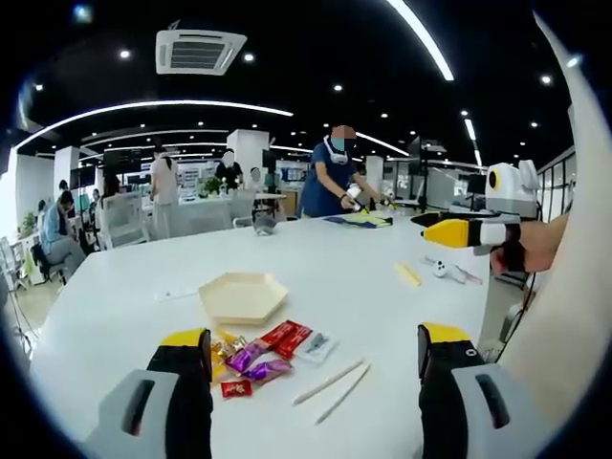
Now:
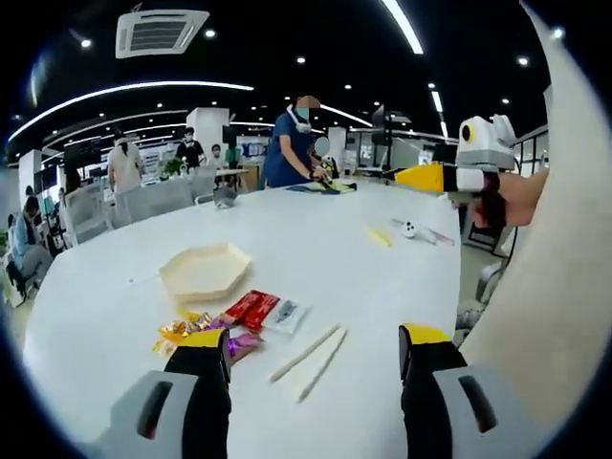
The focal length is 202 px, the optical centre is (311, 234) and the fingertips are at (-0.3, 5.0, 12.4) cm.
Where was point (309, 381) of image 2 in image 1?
[330, 406]
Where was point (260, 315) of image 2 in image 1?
[293, 344]
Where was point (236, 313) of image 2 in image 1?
[271, 340]
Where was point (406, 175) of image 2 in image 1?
[435, 230]
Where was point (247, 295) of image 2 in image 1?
[282, 325]
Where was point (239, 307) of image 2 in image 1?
[274, 335]
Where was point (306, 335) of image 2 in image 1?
[333, 365]
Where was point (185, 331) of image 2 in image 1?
[220, 350]
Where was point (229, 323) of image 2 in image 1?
[263, 348]
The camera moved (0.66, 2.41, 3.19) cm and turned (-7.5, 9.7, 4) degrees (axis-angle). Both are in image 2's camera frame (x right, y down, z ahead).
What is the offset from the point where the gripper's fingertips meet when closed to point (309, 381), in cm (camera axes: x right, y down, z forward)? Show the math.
Same point in image 1: (330, 406)
Lens distortion: too large to triangulate
Depth ≈ 20.1 cm
Right of the camera ≈ -0.2 cm
Down from the camera ≈ 18.2 cm
From the fingertips = (right, down, depth) − fingertips = (-0.2, 18.2, 20.1) − (-0.3, 5.0, 12.4) = (0.1, 13.2, 7.7) cm
Would the fingertips close on that exact spot? no
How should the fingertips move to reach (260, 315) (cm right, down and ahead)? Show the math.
Same point in image 1: (293, 344)
Lens distortion: too large to triangulate
Depth ≈ 29.7 cm
Right of the camera ≈ -8.1 cm
Down from the camera ≈ 12.9 cm
From the fingertips = (right, down, depth) − fingertips = (-8.1, 12.9, 29.7) − (-0.3, 5.0, 12.4) = (-7.8, 7.9, 17.3) cm
Would the fingertips close on that exact spot? no
